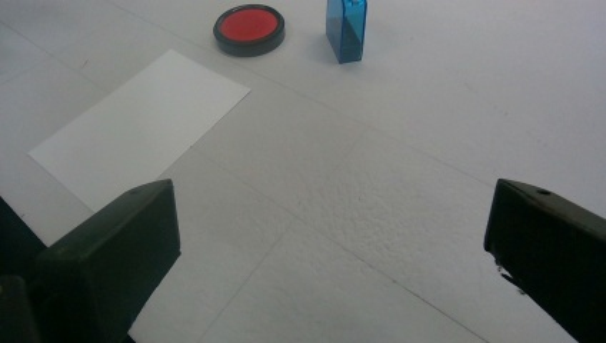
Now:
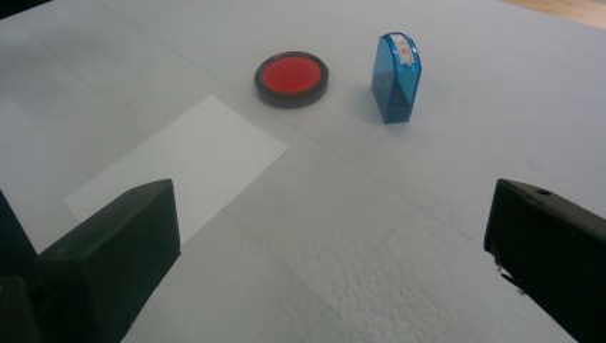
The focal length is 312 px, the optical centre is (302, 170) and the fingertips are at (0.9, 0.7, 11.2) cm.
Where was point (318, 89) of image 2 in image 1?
[275, 36]
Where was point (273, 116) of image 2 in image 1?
[234, 64]
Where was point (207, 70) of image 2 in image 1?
[166, 27]
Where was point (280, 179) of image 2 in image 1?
[244, 117]
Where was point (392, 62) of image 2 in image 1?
[341, 4]
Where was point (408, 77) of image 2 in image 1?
[355, 13]
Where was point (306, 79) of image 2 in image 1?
[263, 28]
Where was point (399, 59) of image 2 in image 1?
out of view
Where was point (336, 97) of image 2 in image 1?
[293, 44]
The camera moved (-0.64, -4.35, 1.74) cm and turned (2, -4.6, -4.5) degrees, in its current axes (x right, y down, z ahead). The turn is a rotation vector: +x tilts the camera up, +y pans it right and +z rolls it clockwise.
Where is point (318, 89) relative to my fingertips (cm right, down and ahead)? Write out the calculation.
Match in image 1: (275, 36)
Lens distortion: small
With the camera's turn undone = (275, 36) rotated by (-2, 4.6, 4.5) degrees = (310, 48)
Disparity in y = 48 - 89 = -41 px
Pixels from centre = 48 - 170 = -122 px
Depth = (focal length * move down - pixels from centre * move ahead) / disparity = (312 * (-4.35) - (-122) * 1.74) / (-41) = (-1357.2 - (-212.28)) / (-41) = -1144.92 / (-41) = 27.9 cm
Right of the camera = (x - centre x) * depth / focal length = (318 - 302) * 27.9 / 312 = 1.4 cm
Down from the camera = (y - centre y) * depth / focal length = (89 - 170) * 27.9 / 312 = -7.2 cm
From the fingertips = (right, down, depth) - fingertips = (1.4, -7.2, 27.9) - (0.9, 0.7, 11.2) = (0.5, -7.9, 16.7) cm
If I closed now, would that point be between the fingertips? no
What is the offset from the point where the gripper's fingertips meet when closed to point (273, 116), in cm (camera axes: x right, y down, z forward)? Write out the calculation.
Match in image 1: (234, 64)
Lens distortion: small
With the camera's turn undone = (234, 64) rotated by (-2, 4.6, 4.5) degrees = (268, 73)
Disparity in y = 73 - 116 = -43 px
Pixels from centre = 73 - 170 = -97 px
Depth = (focal length * move down - pixels from centre * move ahead) / disparity = (312 * (-4.35) - (-97) * 1.74) / (-43) = (-1357.2 - (-168.78)) / (-43) = -1188.42 / (-43) = 27.6 cm
Right of the camera = (x - centre x) * depth / focal length = (273 - 302) * 27.6 / 312 = -2.6 cm
Down from the camera = (y - centre y) * depth / focal length = (116 - 170) * 27.6 / 312 = -4.8 cm
From the fingertips = (right, down, depth) - fingertips = (-2.6, -4.8, 27.6) - (0.9, 0.7, 11.2) = (-3.5, -5.5, 16.4) cm
If I closed now, would that point be between the fingertips? no
